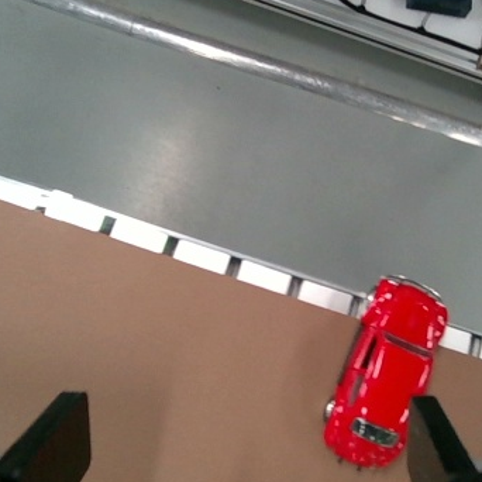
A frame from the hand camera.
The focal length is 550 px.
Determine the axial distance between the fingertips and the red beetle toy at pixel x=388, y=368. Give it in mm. 129 mm
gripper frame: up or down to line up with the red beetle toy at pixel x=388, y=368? Down
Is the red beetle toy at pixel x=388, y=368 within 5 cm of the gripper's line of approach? No
